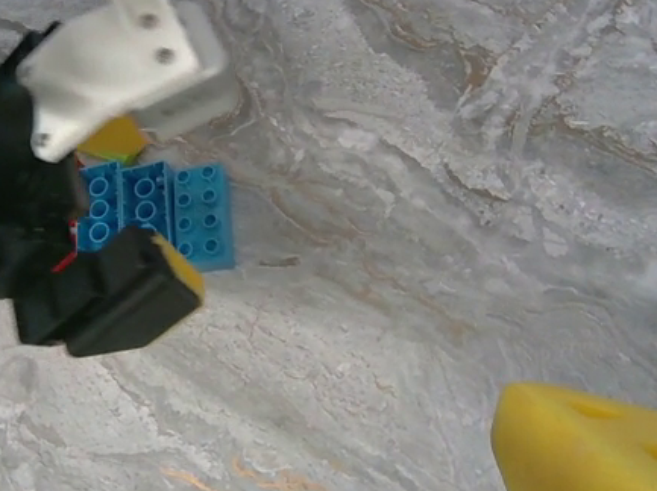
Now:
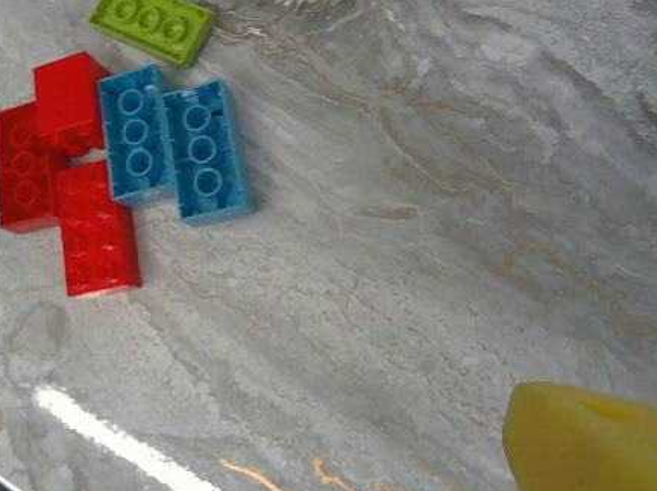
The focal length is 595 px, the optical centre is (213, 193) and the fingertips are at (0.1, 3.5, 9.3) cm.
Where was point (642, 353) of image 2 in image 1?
[462, 347]
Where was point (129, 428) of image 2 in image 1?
[86, 451]
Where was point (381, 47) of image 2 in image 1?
[269, 144]
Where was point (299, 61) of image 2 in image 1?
[211, 157]
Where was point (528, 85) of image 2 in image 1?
[371, 163]
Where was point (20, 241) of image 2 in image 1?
[0, 310]
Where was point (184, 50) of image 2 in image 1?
[127, 156]
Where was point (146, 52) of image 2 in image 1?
[100, 159]
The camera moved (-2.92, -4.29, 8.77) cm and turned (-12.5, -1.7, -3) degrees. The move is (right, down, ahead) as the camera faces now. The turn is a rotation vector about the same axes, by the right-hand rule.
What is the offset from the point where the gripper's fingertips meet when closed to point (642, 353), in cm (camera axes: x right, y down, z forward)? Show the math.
Match in image 1: (462, 347)
Lens distortion: small
With the camera's turn undone = (462, 347) rotated by (12.5, 1.7, 3) degrees = (469, 228)
Shift in x = 469 - 642 = -173 px
Pixels from centre = 469 - 213 = 256 px
Depth = (focal length * move right - pixels from centre * move ahead) / shift = (595 * (-2.92) - 256 * 8.77) / (-173) = (-1737.4 - 2245.12) / (-173) = -3982.52 / (-173) = 23.0 cm
Right of the camera: about 16.8 cm
Down from the camera: about 6.3 cm
From the fingertips = (right, down, depth) - fingertips = (16.8, 6.3, 23.0) - (0.1, 3.5, 9.3) = (16.7, 2.8, 13.7) cm
Is that point where the fingertips would close? no
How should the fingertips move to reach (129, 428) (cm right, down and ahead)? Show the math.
Match in image 1: (86, 451)
Lens distortion: small
With the camera's turn undone = (86, 451) rotated by (12.5, 1.7, 3) degrees = (103, 301)
Shift in y = 301 - 428 = -127 px
Pixels from centre = 301 - 193 = 108 px
Depth = (focal length * move down - pixels from centre * move ahead) / shift = (595 * (-4.29) - 108 * 8.77) / (-127) = (-2552.55 - 947.16) / (-127) = -3499.71 / (-127) = 27.6 cm
Right of the camera = (x - centre x) * depth / focal length = (129 - 213) * 27.6 / 595 = -3.9 cm
Down from the camera = (y - centre y) * depth / focal length = (428 - 193) * 27.6 / 595 = 10.9 cm
From the fingertips = (right, down, depth) - fingertips = (-3.9, 10.9, 27.6) - (0.1, 3.5, 9.3) = (-4.0, 7.4, 18.3) cm
Is that point where the fingertips would close? no
